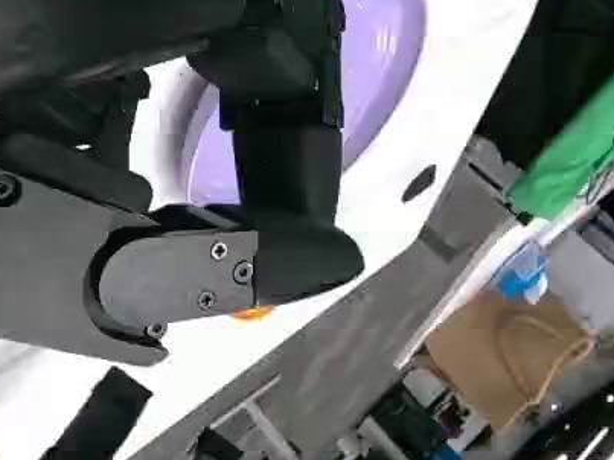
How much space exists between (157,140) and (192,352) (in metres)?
0.33

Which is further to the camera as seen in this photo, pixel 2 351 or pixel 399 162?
pixel 399 162

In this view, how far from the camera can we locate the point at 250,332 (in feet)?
2.25

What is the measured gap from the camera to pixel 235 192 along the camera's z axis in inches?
16.28

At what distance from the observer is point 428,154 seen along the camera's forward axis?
67.6 cm

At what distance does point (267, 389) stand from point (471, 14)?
3.26m

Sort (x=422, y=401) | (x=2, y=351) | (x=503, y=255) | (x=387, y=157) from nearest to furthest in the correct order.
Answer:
(x=2, y=351)
(x=387, y=157)
(x=503, y=255)
(x=422, y=401)

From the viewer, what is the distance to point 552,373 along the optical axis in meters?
1.34

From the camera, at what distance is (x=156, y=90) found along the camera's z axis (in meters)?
0.29

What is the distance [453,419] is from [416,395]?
1.189 ft

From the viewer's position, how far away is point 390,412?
5725mm

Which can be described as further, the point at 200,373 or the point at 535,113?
the point at 535,113

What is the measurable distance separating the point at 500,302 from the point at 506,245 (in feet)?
0.92

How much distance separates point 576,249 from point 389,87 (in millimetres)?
6189

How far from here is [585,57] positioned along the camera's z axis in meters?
0.75

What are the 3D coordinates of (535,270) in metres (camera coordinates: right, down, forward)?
(0.483, 0.084, 1.330)

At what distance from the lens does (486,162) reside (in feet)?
3.20

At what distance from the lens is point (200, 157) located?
351 mm

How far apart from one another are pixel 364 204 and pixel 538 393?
0.88m

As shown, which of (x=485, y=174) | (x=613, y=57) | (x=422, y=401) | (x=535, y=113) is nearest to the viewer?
(x=613, y=57)

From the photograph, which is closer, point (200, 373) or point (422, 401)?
point (200, 373)

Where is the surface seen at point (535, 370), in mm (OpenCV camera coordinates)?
(481, 298, 1338)

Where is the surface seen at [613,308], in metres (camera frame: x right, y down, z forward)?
(2.786, 0.710, 5.780)
